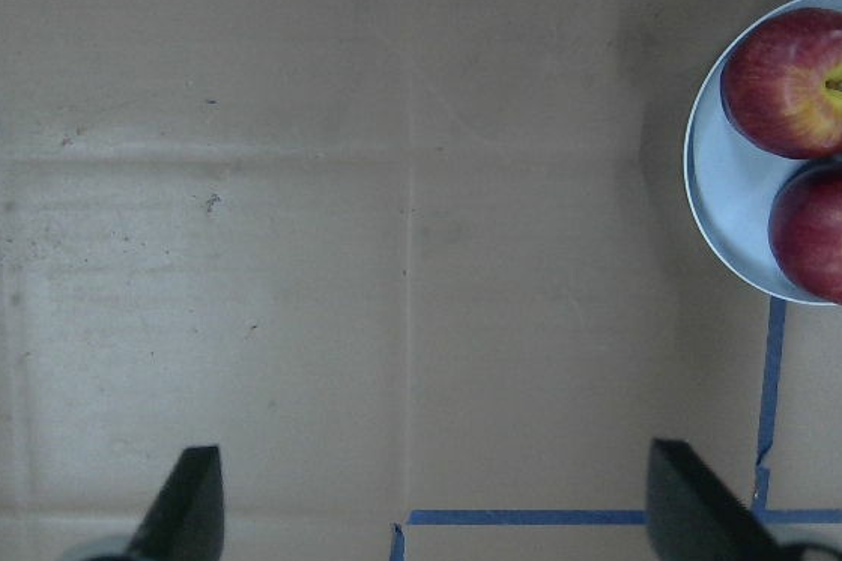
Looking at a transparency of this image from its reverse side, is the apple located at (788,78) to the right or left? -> left
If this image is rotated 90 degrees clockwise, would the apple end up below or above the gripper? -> below
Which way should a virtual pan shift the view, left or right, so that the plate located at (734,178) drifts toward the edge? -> left
